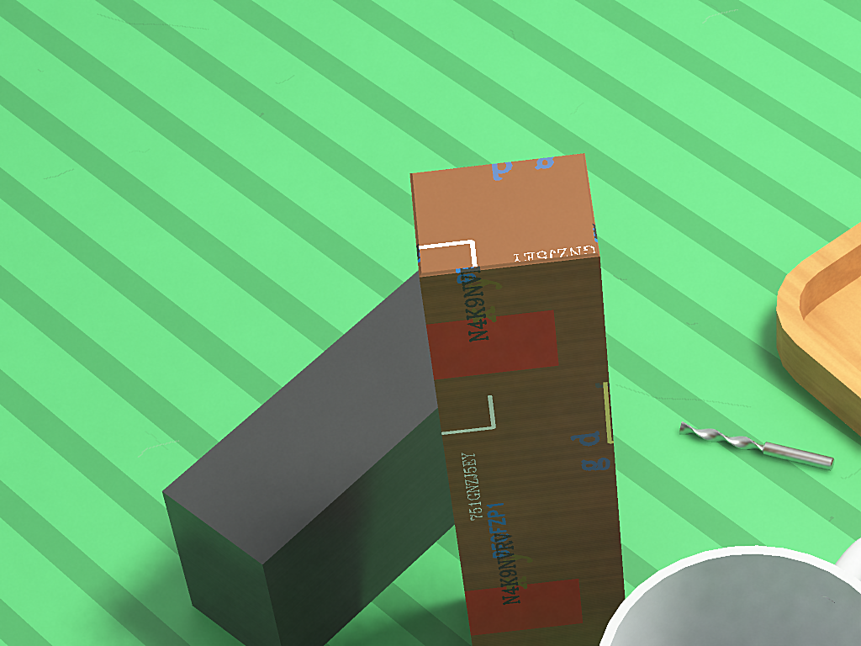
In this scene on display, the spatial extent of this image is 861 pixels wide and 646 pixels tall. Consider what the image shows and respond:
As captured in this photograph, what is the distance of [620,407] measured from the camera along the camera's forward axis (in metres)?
1.005

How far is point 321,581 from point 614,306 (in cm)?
17.0

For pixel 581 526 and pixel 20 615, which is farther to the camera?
pixel 20 615

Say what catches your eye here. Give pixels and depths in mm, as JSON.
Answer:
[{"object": "box", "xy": [523, 395], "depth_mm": 822}]

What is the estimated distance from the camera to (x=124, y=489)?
1.002m

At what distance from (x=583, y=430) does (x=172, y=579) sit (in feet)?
0.651

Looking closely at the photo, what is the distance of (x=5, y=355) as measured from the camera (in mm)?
1047

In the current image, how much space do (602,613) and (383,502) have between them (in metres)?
0.082

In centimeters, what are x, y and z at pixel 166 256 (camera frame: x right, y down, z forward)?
(-9.7, -2.5, 107.2)

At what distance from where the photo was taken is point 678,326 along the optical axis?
1.026 metres

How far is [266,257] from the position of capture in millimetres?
1067

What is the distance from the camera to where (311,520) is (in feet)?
2.975

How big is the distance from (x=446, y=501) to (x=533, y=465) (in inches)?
4.88

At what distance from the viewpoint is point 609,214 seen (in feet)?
3.494

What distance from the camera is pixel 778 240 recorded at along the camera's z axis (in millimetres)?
1049

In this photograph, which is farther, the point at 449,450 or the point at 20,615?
the point at 20,615

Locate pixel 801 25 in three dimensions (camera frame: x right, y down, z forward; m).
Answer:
(0.143, -0.114, 1.120)

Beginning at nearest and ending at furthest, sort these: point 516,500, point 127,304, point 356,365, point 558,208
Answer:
point 558,208 < point 516,500 < point 356,365 < point 127,304
